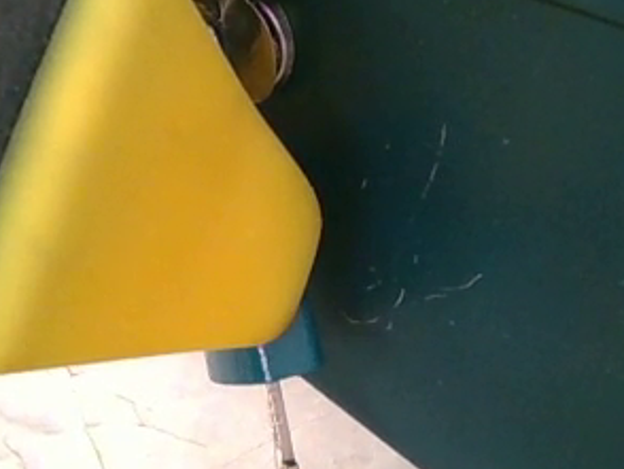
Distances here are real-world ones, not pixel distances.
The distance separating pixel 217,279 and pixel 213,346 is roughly 0.7 centimeters.
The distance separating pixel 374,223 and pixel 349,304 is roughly 1.4 centimeters.
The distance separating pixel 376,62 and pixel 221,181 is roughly 2.7 centimeters.
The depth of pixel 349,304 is 10.8 centimeters.
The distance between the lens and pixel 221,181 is 6.8 centimeters.
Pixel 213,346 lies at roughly 7.5 centimeters from the camera.
